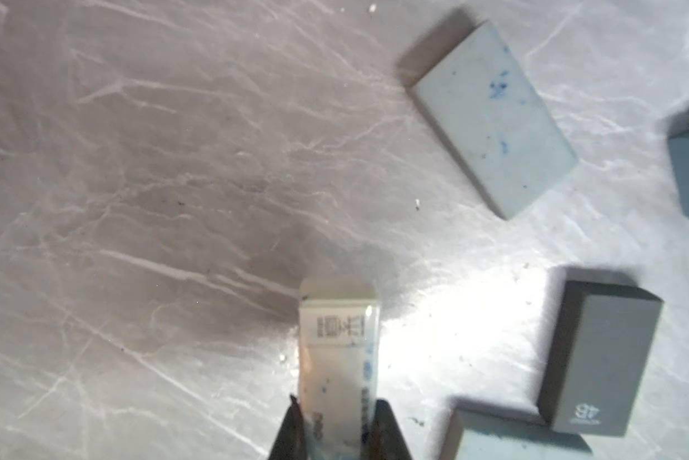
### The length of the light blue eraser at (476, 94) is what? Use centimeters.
Roughly 4.4 centimeters.

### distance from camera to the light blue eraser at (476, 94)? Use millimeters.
Roughly 97 millimeters.

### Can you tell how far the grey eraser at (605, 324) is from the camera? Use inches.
Roughly 4.4 inches.

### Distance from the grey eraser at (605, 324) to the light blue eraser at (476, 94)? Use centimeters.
Roughly 7.5 centimeters.

